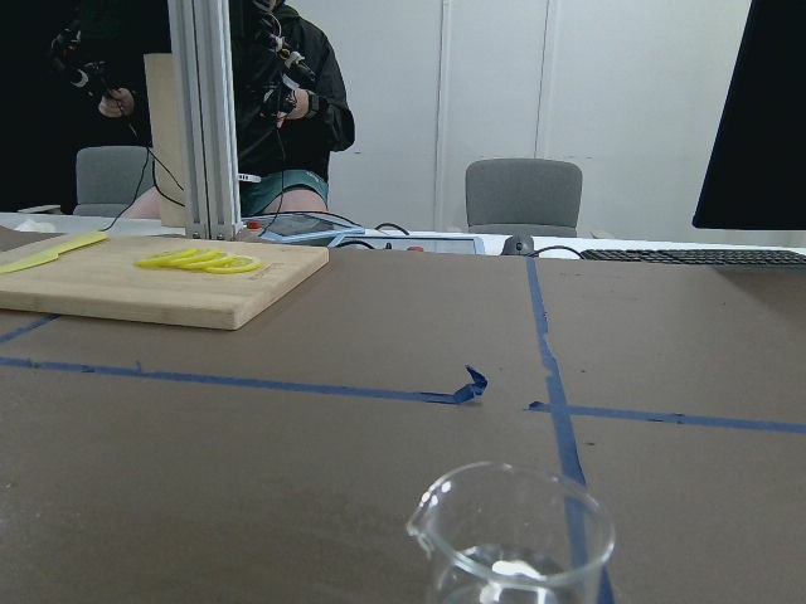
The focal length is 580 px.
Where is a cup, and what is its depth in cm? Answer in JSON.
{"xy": [508, 534], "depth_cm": 23.9}
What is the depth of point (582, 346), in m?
0.44
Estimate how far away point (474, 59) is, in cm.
244.4
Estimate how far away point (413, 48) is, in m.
2.46
